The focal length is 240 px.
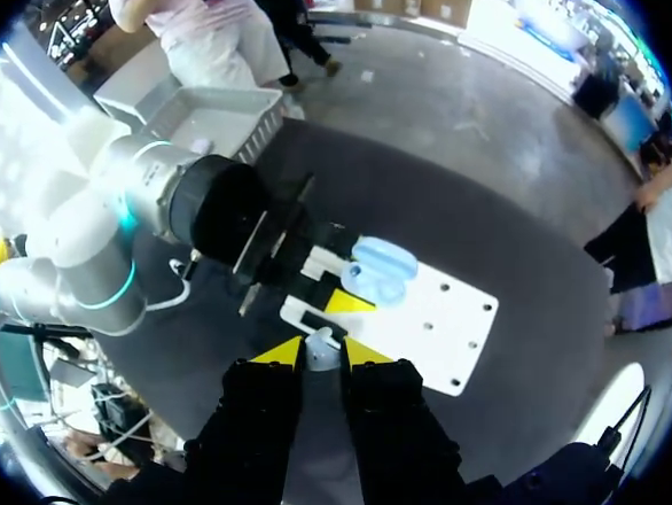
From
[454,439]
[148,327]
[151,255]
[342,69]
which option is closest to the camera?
[454,439]

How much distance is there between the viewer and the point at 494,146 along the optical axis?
1113 mm

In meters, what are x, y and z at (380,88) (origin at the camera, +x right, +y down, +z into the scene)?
(0.288, -1.057, 1.296)

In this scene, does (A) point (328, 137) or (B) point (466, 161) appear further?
(B) point (466, 161)

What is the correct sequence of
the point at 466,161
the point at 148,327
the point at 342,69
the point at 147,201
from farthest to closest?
the point at 342,69 → the point at 466,161 → the point at 148,327 → the point at 147,201

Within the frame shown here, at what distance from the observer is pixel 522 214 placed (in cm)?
33.5

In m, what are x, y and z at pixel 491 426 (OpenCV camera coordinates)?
(0.252, 0.281, 0.255)

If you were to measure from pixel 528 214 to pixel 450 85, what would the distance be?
151.0cm

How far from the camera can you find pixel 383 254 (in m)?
0.158

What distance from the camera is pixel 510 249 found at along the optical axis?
0.324 m

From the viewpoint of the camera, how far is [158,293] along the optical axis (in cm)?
36.2

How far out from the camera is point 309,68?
4.629 feet

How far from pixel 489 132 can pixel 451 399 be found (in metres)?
1.497

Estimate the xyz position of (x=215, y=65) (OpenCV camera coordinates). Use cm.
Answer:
(-37.6, -58.4, 52.0)

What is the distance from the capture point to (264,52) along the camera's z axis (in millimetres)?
626

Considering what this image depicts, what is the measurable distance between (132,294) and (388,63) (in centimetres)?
195.0

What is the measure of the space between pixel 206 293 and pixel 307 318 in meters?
0.180

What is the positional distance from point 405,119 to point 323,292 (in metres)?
1.362

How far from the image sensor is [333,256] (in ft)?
1.136

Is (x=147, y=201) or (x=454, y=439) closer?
(x=147, y=201)

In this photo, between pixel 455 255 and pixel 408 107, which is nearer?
pixel 455 255

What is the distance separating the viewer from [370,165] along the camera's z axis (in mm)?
383

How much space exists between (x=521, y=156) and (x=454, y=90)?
64.1cm
